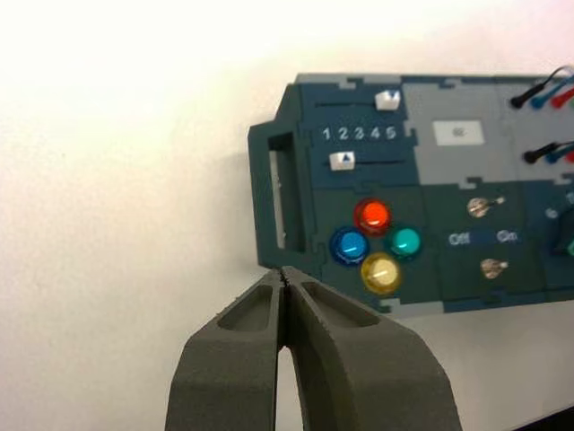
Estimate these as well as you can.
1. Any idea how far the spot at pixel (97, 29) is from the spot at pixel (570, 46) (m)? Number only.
0.611
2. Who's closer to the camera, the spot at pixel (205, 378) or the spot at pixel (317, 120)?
spot at pixel (205, 378)
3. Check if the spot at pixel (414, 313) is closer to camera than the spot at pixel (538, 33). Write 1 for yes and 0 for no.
1
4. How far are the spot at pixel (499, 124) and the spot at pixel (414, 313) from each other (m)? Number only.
0.204
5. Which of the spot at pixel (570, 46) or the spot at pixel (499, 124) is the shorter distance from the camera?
spot at pixel (499, 124)
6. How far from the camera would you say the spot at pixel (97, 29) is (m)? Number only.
0.417
